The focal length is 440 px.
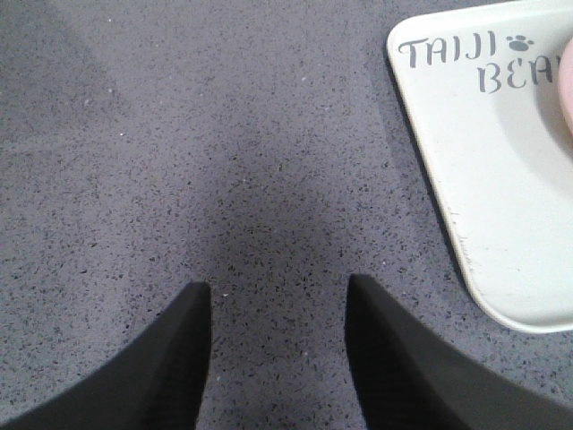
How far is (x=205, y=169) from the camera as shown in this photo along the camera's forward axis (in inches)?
12.95

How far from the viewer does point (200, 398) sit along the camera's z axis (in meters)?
0.106

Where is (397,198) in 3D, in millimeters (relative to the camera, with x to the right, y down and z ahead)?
(82, 1, 304)

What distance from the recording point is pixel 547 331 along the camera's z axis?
0.244 meters

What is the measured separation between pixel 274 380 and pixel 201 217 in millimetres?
118

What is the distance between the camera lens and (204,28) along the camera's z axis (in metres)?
0.409

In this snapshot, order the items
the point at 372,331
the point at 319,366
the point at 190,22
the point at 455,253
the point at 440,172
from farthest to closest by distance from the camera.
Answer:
1. the point at 190,22
2. the point at 440,172
3. the point at 455,253
4. the point at 319,366
5. the point at 372,331

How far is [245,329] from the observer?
0.867 feet

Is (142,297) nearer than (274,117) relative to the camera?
Yes

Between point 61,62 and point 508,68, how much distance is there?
0.381 metres

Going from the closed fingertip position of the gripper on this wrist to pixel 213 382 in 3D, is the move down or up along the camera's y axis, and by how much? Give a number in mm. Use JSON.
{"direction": "down", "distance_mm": 75}

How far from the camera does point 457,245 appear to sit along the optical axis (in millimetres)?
275

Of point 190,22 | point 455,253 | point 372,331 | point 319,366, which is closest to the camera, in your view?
point 372,331

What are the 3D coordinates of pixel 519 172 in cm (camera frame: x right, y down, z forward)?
(16.5, -1.7, 30.4)

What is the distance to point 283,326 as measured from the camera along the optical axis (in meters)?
0.262

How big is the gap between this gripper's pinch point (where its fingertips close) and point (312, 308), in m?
0.152

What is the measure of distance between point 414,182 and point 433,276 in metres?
0.069

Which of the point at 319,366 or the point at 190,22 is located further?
the point at 190,22

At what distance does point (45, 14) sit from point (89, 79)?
10.9 cm

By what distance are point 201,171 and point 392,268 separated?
0.497 ft

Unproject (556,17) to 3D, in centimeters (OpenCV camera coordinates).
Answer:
(23.4, -15.0, 37.2)

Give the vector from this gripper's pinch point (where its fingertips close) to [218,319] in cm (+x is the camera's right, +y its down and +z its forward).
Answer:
(-3.5, 4.5, 15.0)

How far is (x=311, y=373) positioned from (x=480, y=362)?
0.303ft

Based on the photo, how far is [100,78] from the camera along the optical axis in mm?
389

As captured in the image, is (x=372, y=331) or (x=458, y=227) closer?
(x=372, y=331)

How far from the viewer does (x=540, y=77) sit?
34.4cm

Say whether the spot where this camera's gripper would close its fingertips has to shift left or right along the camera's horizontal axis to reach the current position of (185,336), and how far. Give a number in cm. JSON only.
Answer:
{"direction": "left", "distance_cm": 1.9}
